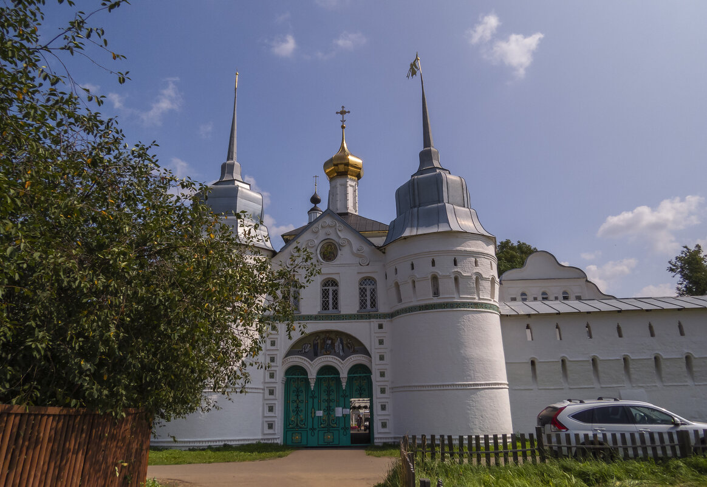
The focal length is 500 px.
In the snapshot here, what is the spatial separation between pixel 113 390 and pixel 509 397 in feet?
46.9

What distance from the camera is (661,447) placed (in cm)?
868

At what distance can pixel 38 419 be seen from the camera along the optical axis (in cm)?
524

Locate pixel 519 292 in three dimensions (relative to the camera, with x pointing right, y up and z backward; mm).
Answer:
(8963, -2631, -27094)

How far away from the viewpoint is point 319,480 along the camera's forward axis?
10344mm

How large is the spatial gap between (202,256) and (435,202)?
41.3 feet

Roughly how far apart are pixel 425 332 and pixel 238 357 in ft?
31.6

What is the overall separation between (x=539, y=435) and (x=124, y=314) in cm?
758

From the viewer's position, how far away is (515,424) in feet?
56.3

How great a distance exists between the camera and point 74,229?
574 centimetres

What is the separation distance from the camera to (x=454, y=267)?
56.0 ft

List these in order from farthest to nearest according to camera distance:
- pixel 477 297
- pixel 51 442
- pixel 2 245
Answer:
pixel 477 297
pixel 51 442
pixel 2 245

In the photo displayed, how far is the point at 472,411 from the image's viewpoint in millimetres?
15711

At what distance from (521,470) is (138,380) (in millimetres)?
6178

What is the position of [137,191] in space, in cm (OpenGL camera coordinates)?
(-302, 72, -699)

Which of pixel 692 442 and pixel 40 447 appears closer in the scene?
pixel 40 447

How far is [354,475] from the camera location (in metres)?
10.9

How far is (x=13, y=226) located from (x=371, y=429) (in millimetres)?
14885

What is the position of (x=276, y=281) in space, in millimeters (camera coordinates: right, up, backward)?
(-1525, -747, -9930)

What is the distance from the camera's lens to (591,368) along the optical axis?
17422 mm

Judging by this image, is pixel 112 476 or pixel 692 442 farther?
pixel 692 442

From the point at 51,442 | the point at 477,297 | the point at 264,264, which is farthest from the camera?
the point at 477,297

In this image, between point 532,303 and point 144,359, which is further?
point 532,303
